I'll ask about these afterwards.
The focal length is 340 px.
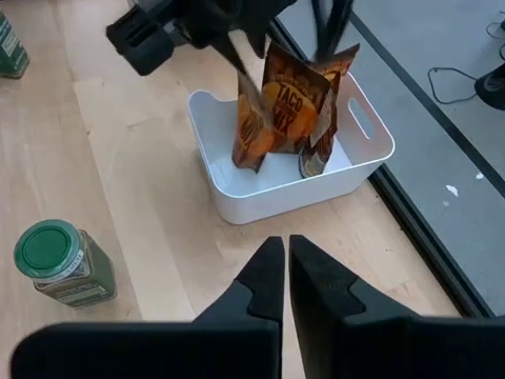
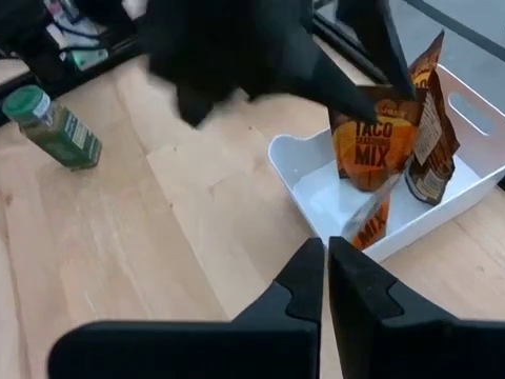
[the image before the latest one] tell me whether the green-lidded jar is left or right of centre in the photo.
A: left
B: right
A
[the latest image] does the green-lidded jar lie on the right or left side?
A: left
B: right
A
